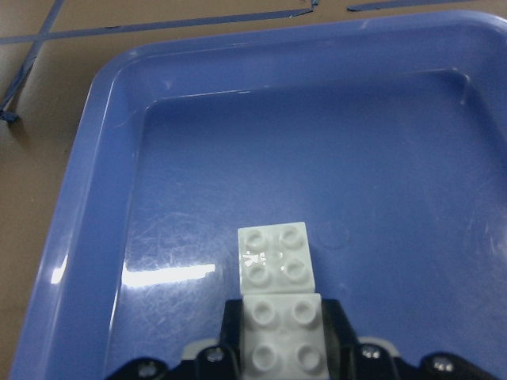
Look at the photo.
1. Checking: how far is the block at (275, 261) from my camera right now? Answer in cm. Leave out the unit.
16.2
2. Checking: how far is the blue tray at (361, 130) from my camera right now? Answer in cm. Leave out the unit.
22.7
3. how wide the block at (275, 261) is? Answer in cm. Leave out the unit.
3.1
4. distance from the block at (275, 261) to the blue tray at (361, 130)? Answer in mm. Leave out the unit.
110
